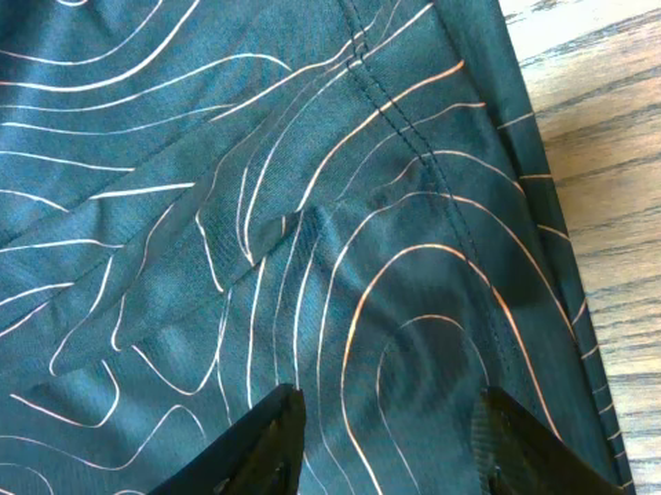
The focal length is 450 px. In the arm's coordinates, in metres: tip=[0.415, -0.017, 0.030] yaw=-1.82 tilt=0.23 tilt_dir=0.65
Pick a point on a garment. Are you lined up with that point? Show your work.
Garment: pixel (258, 217)
Where the gripper would land: (409, 334)
Error right in the image ≈ -0.044 m
Error up in the image ≈ 0.032 m
Image right, in the arm's axes = (cos(yaw), sin(yaw)) = (cos(-1.82), sin(-1.82)) = (-0.247, -0.969)
Image up, in the arm's axes = (-sin(yaw), cos(yaw)) = (0.969, -0.247)
Move = error right × image right + error up × image up = -0.044 × (-0.247, -0.969) + 0.032 × (0.969, -0.247) = (0.042, 0.035) m
Target = tip + move = (0.415, -0.017) + (0.042, 0.035) = (0.457, 0.018) m
Distance to move = √(0.042² + 0.035²) = 0.055 m
Lined up (within 0.02 m)? 0.055 ≥ 0.02, so no
